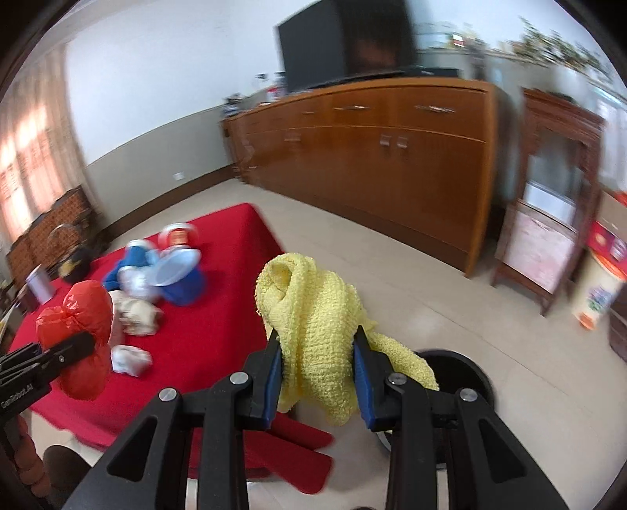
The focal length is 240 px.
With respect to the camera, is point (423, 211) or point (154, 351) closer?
point (154, 351)

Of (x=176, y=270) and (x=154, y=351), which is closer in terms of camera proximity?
(x=154, y=351)

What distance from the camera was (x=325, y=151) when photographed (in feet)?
3.974

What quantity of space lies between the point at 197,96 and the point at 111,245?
2.003 m

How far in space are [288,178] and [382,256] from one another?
100.1 cm

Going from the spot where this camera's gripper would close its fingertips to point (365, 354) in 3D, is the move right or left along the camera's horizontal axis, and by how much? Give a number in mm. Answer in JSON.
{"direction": "right", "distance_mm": 19}

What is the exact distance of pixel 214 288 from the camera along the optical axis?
1.102ft

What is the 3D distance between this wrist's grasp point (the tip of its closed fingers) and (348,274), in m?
0.904

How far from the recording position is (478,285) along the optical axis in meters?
0.832

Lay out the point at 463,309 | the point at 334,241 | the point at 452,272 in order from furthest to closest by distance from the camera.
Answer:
the point at 334,241 > the point at 452,272 > the point at 463,309

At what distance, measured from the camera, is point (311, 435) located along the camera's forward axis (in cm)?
31.4

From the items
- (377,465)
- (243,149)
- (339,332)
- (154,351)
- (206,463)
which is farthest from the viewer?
(243,149)

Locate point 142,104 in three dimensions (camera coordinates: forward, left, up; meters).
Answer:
(1.675, 1.959, 1.860)

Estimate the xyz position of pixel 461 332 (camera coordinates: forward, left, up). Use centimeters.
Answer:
(69.1, -49.1, -21.3)

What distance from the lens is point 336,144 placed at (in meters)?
1.119

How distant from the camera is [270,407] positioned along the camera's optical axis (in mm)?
69

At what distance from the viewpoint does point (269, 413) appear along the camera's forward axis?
6.7cm

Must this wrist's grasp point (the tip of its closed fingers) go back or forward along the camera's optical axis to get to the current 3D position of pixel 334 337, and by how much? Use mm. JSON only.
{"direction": "back", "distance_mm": 32}

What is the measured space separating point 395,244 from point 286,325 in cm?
112.3

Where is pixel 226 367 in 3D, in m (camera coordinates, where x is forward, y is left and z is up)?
(0.229, 0.095, -0.103)

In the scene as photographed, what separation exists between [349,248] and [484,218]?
0.655 meters

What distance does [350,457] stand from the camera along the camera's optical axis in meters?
0.464

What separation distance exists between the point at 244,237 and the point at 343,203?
98.3 centimetres

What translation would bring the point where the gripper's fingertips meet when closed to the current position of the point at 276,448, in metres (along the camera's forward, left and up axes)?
(0.118, 0.052, -0.194)

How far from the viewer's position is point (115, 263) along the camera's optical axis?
0.511 m

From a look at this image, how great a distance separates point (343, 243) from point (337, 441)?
91.5 centimetres
